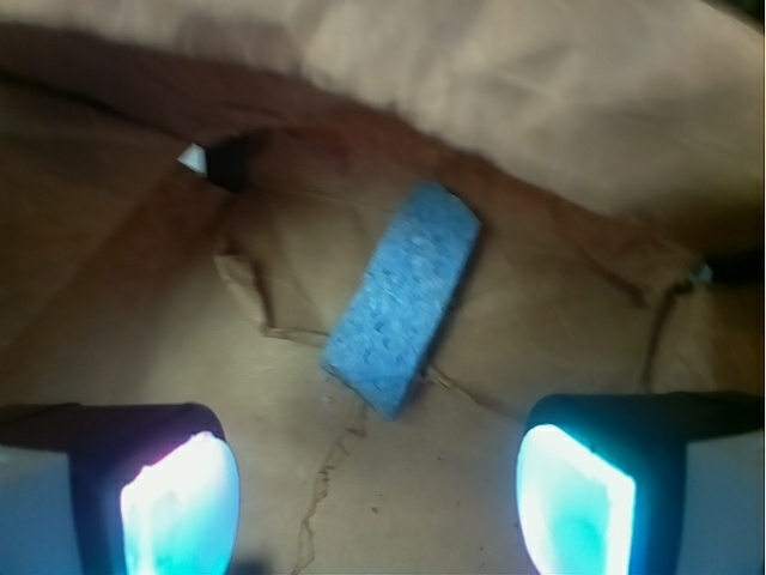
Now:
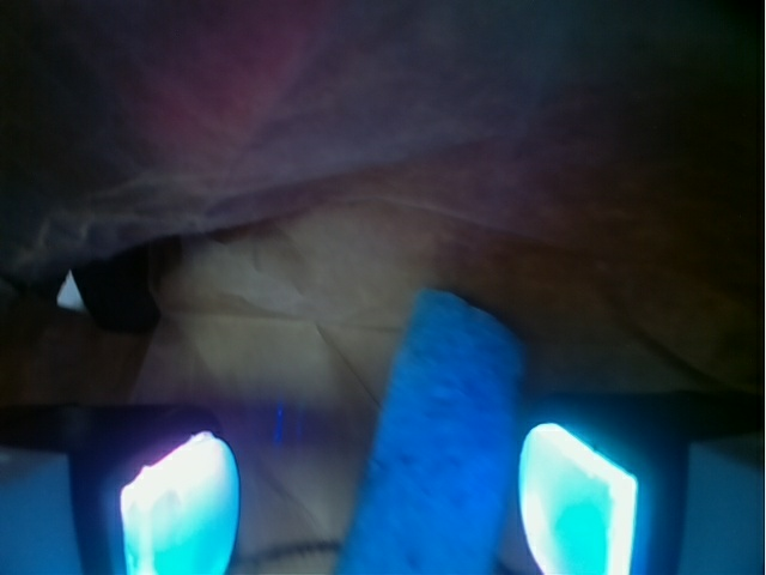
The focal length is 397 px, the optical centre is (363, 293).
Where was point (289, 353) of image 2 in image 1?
[326, 218]
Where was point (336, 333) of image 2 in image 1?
[361, 209]
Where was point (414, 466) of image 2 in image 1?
[392, 278]
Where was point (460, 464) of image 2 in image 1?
[420, 281]
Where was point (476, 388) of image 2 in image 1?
[441, 240]
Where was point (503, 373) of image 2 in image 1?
[461, 234]
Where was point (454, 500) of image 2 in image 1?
[412, 301]
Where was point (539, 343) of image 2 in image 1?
[498, 237]
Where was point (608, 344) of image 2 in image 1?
[549, 246]
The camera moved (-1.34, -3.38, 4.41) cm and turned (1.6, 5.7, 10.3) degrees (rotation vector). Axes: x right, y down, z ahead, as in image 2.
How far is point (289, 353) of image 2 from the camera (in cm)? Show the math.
In image 1: (326, 218)
Lens distortion: small
Without the rotation = (326, 218) rotated by (-1.6, -5.7, -10.3) degrees = (274, 240)
Shift in y = 240 - 353 = -113 px
Pixels from centre = 240 - 293 = -53 px
Depth = (focal length * move down - pixels from centre * move ahead) / shift = (397 * (-3.38) - (-53) * 4.41) / (-113) = (-1341.86 - (-233.73)) / (-113) = -1108.13 / (-113) = 9.8 cm
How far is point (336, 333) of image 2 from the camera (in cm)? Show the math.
In image 1: (361, 209)
Lens distortion: small
Without the rotation = (361, 209) rotated by (-1.6, -5.7, -10.3) degrees = (308, 225)
Shift in y = 225 - 333 = -108 px
Pixels from centre = 225 - 293 = -68 px
Depth = (focal length * move down - pixels from centre * move ahead) / shift = (397 * (-3.38) - (-68) * 4.41) / (-108) = (-1341.86 - (-299.88)) / (-108) = -1041.98 / (-108) = 9.6 cm
